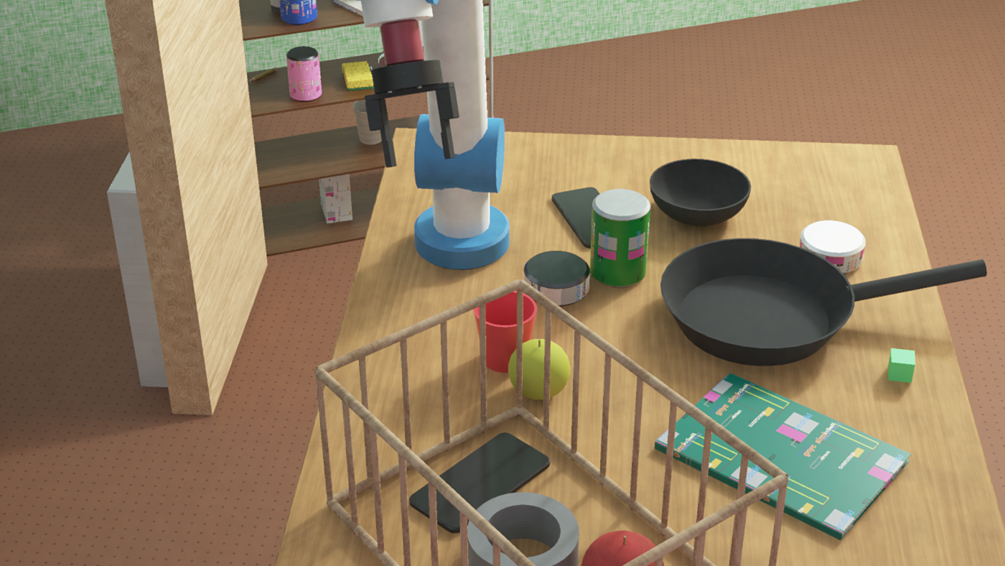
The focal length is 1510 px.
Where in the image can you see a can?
(619, 238)

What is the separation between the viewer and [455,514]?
1.607 metres

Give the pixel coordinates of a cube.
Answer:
[901, 365]

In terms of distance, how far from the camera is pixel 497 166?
1.932 m

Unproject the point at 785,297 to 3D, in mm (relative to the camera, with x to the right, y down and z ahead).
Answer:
(364, 19, 1941)

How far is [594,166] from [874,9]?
2914mm

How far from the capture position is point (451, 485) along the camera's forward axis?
1.645 m

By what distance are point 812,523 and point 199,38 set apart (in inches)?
70.58

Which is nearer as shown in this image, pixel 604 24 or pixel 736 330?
pixel 736 330

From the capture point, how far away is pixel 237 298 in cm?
335.9

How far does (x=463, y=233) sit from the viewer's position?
78.67 inches

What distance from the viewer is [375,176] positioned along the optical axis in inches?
157.19

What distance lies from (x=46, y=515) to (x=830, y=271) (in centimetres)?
171.1

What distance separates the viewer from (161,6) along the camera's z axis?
8.843 ft

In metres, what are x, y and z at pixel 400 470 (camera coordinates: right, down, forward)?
(-0.097, 0.179, 1.439)

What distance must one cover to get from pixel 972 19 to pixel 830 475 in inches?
137.24

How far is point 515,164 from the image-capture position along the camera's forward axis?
223.1cm

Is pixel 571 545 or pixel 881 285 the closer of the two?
pixel 571 545
